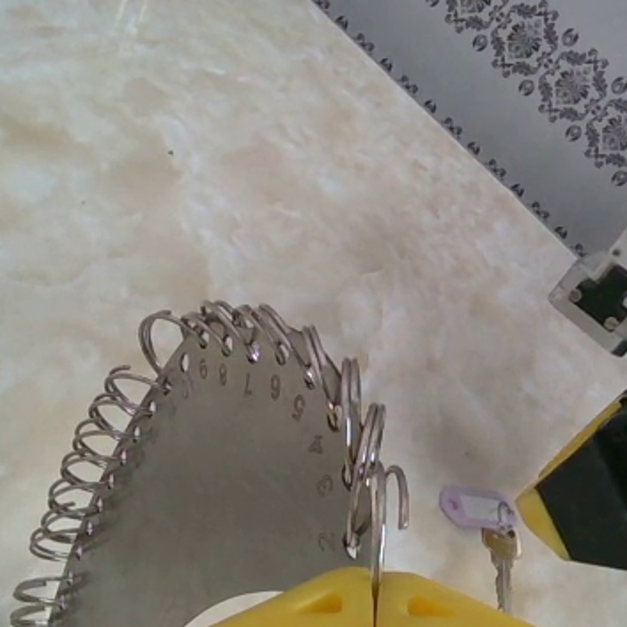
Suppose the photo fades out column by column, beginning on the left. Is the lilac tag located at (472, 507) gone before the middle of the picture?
no

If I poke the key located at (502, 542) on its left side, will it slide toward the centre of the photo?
no

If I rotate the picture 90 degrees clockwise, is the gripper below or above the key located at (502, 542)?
above

